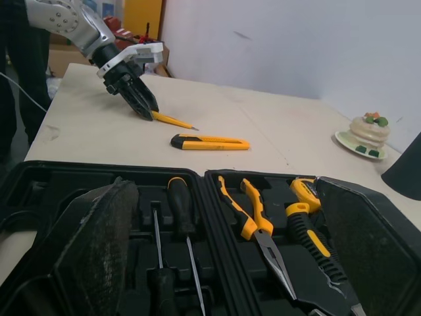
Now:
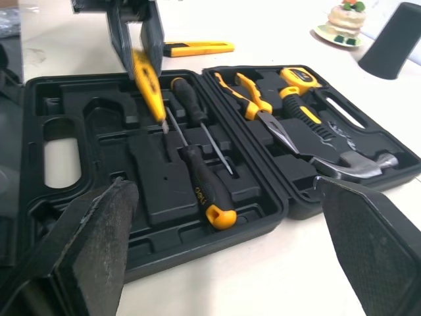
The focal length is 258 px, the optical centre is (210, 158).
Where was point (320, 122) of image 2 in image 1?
[328, 254]
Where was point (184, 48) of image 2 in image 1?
[197, 142]
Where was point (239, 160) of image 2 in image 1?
[219, 298]
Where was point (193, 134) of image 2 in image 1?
[173, 252]
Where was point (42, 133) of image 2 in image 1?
[1, 227]
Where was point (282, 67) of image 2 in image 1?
[294, 177]
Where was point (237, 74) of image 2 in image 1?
[243, 179]
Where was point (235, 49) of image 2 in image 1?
[249, 148]
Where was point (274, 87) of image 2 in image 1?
[281, 200]
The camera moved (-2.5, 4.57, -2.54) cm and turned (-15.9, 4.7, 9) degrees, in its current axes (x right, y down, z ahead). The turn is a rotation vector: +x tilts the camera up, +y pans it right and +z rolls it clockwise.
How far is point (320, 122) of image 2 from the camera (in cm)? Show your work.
Match in image 1: (328, 254)
Lens distortion: small
Corrected for the turn = (328, 254) rotated by (15.9, -4.7, -9) degrees = (305, 161)
Parallax in y = 161 - 122 = 39 px
Pixels from centre = 161 - 158 = 3 px
Depth = (focal length × move down - pixels from centre × move ahead) / parallax = (258 × 4.57 - 3 × (-2.54)) / 39 = (1179.06 - (-7.62)) / 39 = 1186.68 / 39 = 30.4 cm
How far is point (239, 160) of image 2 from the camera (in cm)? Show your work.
Match in image 1: (219, 298)
Lens distortion: small
Corrected for the turn = (219, 298) rotated by (15.9, -4.7, -9) degrees = (212, 214)
Parallax in y = 214 - 160 = 54 px
Pixels from centre = 214 - 158 = 56 px
Depth = (focal length × move down - pixels from centre × move ahead) / parallax = (258 × 4.57 - 56 × (-2.54)) / 54 = (1179.06 - (-142.24)) / 54 = 1321.3 / 54 = 24.5 cm
